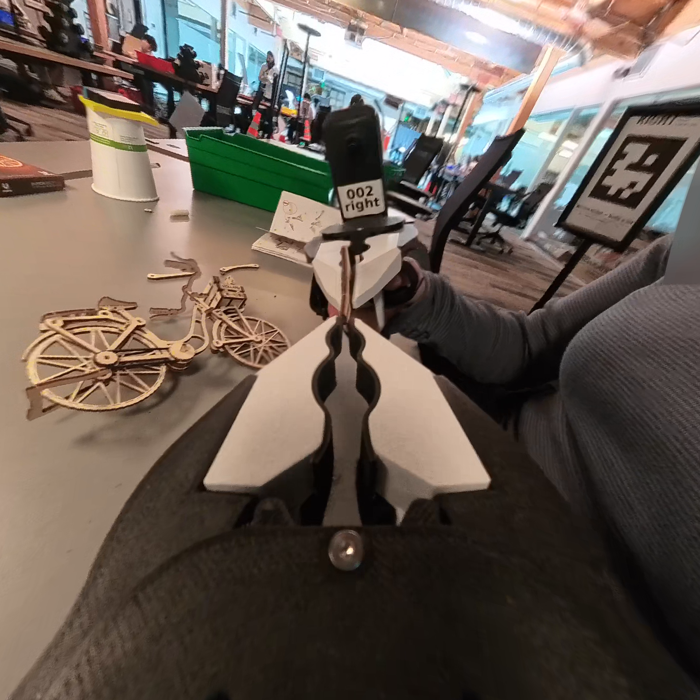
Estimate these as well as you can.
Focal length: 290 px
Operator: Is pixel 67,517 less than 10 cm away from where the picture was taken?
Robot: Nope
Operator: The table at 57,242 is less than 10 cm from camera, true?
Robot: Nope
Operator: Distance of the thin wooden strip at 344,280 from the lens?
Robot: Depth: 16.1 cm.
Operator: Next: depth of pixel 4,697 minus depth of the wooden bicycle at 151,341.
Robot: Roughly -11.1 cm.
